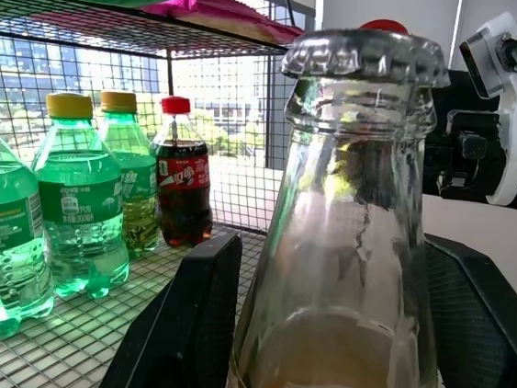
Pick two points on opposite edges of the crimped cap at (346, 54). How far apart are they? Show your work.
Physical size: about 3.1 cm
Endpoints: (288, 50), (443, 61)
Size in the image = sqrt((443 - 288)^2 + (61 - 50)^2) = 155 px
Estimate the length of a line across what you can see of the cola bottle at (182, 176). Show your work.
Physical size: about 15.5 cm
Endpoints: (177, 97), (187, 244)
Size in the image = sqrt((187 - 177)^2 + (244 - 97)^2) = 147 px
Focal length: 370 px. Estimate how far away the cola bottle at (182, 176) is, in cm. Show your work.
Depth = focal length * physical size / size in the image = 370 * 15.5 / 147 = 39.0 cm
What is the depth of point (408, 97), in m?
0.071
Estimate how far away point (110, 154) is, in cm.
29.5
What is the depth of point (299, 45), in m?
0.074
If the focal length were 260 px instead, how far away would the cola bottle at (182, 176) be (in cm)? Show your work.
Depth = focal length * physical size / size in the image = 260 * 15.5 / 147 = 27.4 cm
